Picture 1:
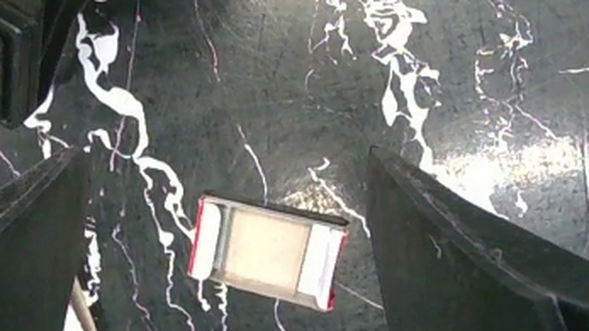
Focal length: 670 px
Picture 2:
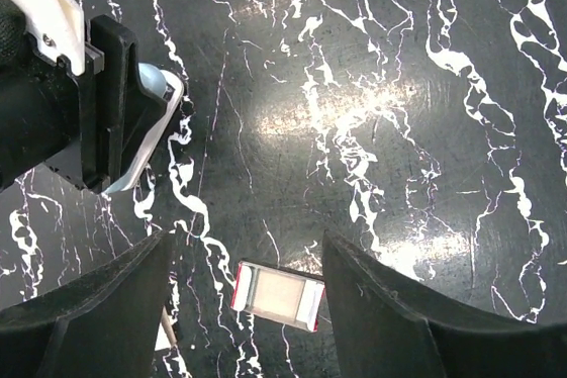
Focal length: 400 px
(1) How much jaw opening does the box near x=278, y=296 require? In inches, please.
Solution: 1.7 inches
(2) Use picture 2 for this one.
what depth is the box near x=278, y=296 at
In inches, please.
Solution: 12.4 inches
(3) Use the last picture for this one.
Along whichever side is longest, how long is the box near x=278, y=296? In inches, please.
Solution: 2.6 inches
